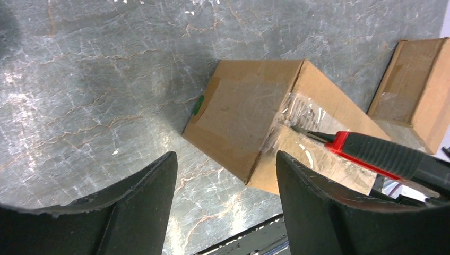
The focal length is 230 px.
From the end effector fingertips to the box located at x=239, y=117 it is 4.4 cm.
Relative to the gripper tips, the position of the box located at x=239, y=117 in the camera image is higher.
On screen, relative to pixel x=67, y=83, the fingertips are lower.
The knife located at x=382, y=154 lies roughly 9.0 cm from the fingertips.
